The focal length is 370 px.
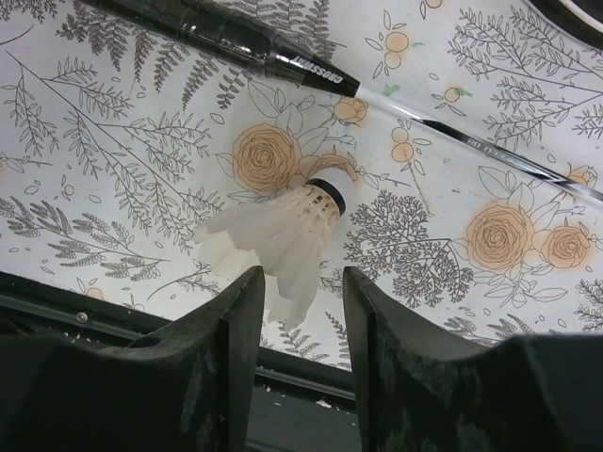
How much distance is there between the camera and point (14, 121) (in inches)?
8.53

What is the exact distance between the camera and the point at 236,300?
104mm

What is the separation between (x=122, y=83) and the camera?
21.2 centimetres

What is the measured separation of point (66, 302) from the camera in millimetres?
233

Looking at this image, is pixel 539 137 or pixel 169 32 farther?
pixel 539 137

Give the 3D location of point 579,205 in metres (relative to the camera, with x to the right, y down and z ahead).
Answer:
(0.162, -0.014, 0.216)

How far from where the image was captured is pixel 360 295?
109 millimetres

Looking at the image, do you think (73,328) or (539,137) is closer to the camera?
(539,137)

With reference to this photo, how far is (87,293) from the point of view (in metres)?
0.232

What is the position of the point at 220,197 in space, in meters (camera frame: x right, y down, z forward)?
(-0.050, -0.020, 0.220)

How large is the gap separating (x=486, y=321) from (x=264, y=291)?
157 millimetres

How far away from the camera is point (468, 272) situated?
22.3 centimetres

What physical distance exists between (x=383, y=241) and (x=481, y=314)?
77 millimetres

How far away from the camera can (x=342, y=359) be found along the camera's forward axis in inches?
9.21

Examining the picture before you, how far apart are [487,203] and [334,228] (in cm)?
9.2

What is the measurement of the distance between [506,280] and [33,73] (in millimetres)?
306
